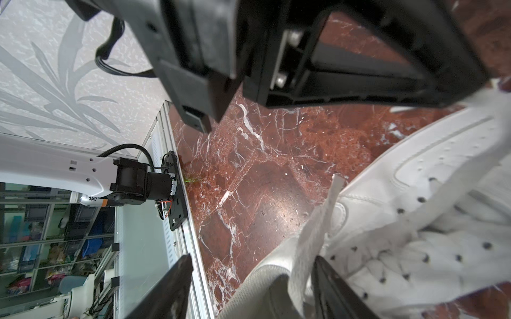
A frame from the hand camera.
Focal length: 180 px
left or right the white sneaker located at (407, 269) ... Right
